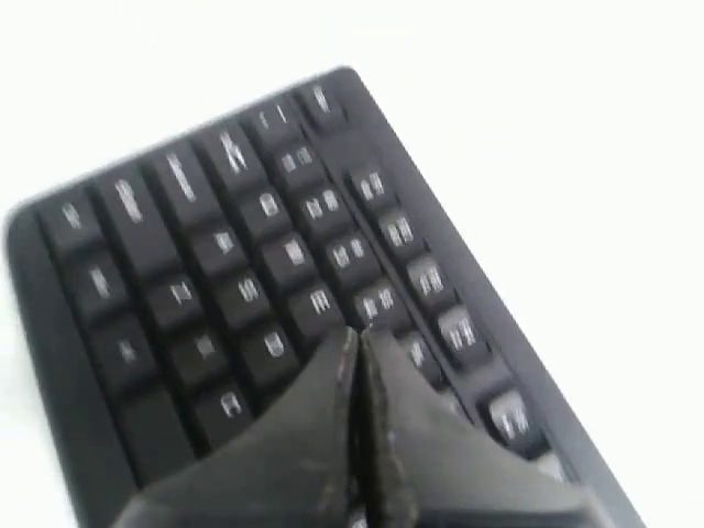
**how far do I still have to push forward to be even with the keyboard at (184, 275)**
6.0 centimeters.

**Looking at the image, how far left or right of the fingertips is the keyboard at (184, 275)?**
5.5 centimeters left.

